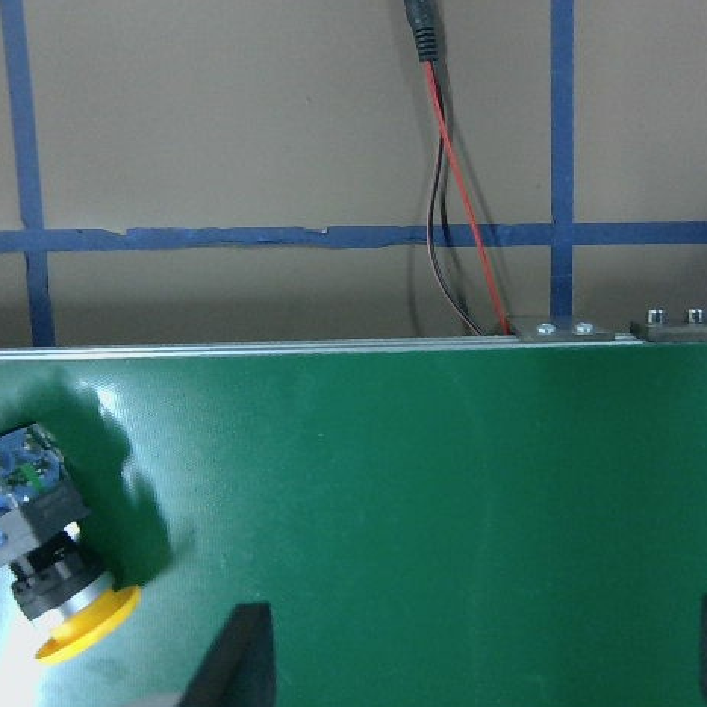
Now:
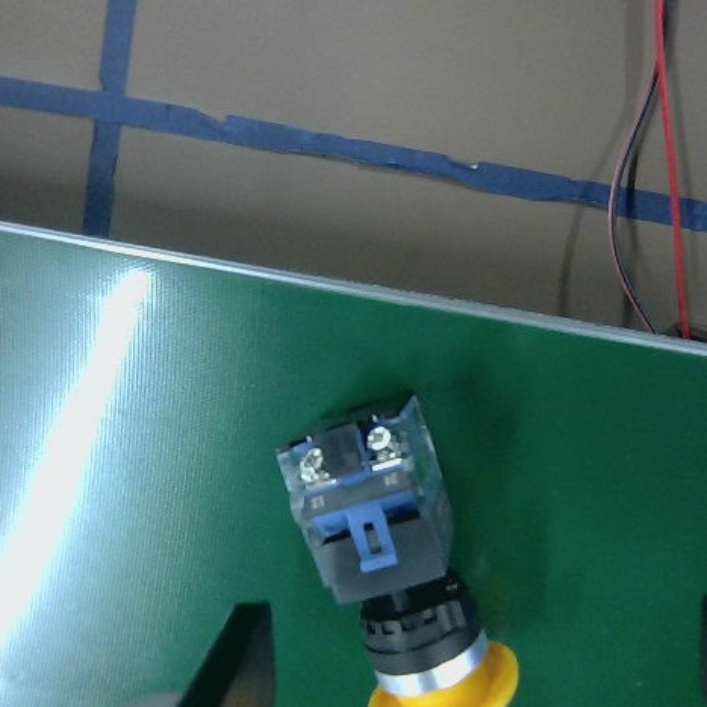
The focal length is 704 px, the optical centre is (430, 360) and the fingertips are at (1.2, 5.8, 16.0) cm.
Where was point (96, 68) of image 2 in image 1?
[17, 212]
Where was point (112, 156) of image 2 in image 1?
[44, 277]
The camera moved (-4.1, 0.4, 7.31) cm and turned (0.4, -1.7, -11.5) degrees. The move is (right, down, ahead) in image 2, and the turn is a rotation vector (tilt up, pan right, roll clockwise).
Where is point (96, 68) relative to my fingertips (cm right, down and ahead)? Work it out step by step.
Same point in image 1: (17, 212)
Lens distortion: small
With the camera's turn undone = (17, 212) rotated by (-0.4, 1.7, 11.5) degrees = (82, 144)
Shift in y = 144 − 68 = 76 px
Pixels from centre = 144 − 360 = -216 px
Depth = (focal length × move down − pixels from centre × move ahead) ÷ shift = (704 × 0.4 − (-216) × 7.31) ÷ 76 = (281.6 − (-1578.96)) ÷ 76 = 1860.56 ÷ 76 = 24.5 cm
Right of the camera = (x − centre x) × depth ÷ focal length = (96 − 430) × 24.5 ÷ 704 = -11.6 cm
Down from the camera = (y − centre y) × depth ÷ focal length = (68 − 360) × 24.5 ÷ 704 = -10.2 cm
From the fingertips = (right, down, depth) − fingertips = (-11.6, -10.2, 24.5) − (1.2, 5.8, 16.0) = (-12.8, -16.0, 8.5) cm
Would the fingertips close on that exact spot? no
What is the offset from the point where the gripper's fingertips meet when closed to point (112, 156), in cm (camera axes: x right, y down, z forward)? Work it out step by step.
Same point in image 1: (44, 277)
Lens distortion: small
With the camera's turn undone = (44, 277) rotated by (-0.4, 1.7, 11.5) degrees = (94, 211)
Shift in y = 211 − 156 = 55 px
Pixels from centre = 211 − 360 = -149 px
Depth = (focal length × move down − pixels from centre × move ahead) ÷ shift = (704 × 0.4 − (-149) × 7.31) ÷ 55 = (281.6 − (-1089.19)) ÷ 55 = 1370.79 ÷ 55 = 24.9 cm
Right of the camera = (x − centre x) × depth ÷ focal length = (112 − 430) × 24.9 ÷ 704 = -11.2 cm
Down from the camera = (y − centre y) × depth ÷ focal length = (156 − 360) × 24.9 ÷ 704 = -7.2 cm
From the fingertips = (right, down, depth) − fingertips = (-11.2, -7.2, 24.9) − (1.2, 5.8, 16.0) = (-12.4, -13.0, 8.9) cm
Would the fingertips close on that exact spot? no
